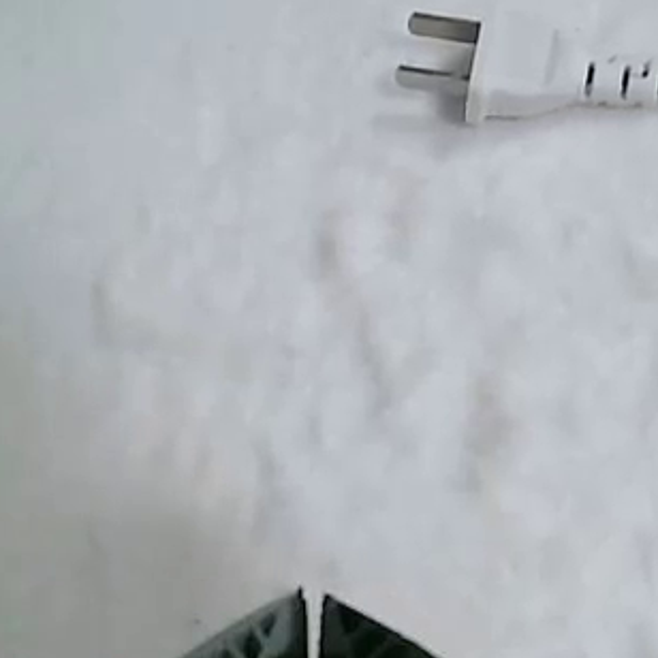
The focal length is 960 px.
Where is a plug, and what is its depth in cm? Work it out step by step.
Location: (522, 69)
Edges: (398, 68), (656, 68)
Size in pixels = 656 − 398 = 258 px
True size ≈ 5.3 cm
Distance from the camera = focal length × true size ÷ size in pixels = 960 × 5.3 ÷ 258 = 19.7 cm
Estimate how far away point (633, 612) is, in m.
0.170
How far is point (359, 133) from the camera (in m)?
0.207
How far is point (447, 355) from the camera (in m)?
0.189
